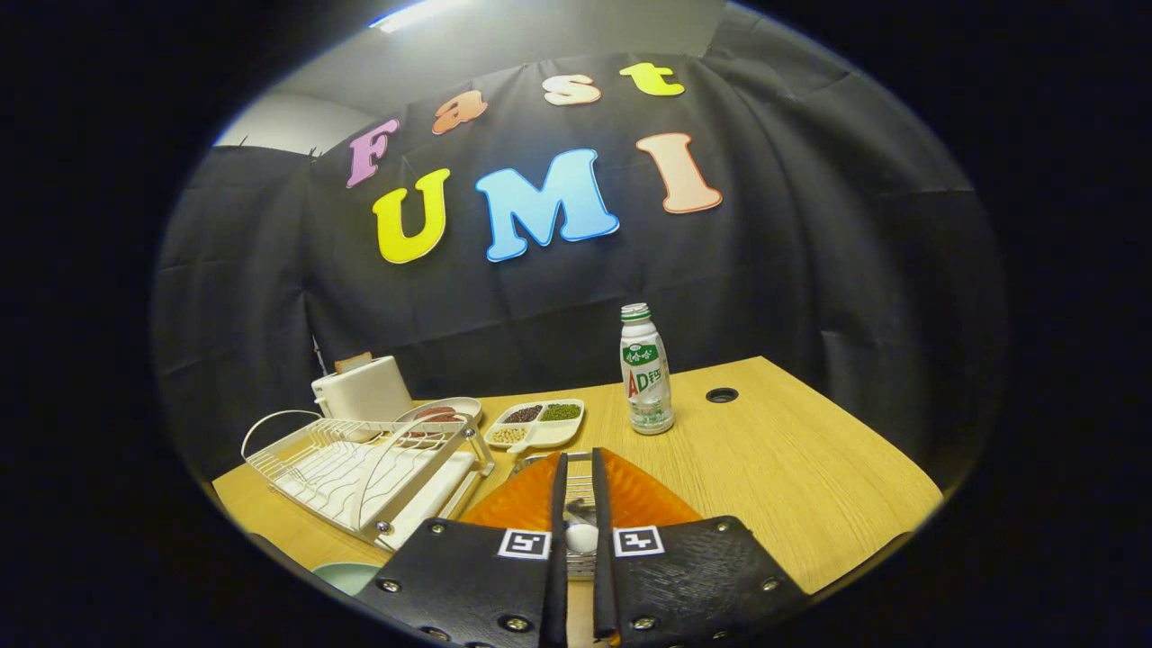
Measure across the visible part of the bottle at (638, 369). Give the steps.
Real size: about 6.1 cm
Edges: (621, 372), (668, 366)
Size in the image = sqrt((668 - 621)^2 + (372 - 366)^2) = 47 px
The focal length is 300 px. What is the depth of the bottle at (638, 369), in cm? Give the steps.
Depth = focal length * real size / size in the image = 300 * 6.1 / 47 = 38.9 cm
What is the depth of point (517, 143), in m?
0.64
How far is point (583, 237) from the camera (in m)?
0.67
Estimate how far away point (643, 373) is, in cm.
35.7
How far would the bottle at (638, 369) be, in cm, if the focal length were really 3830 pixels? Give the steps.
Depth = focal length * real size / size in the image = 3830 * 6.1 / 47 = 497.1 cm
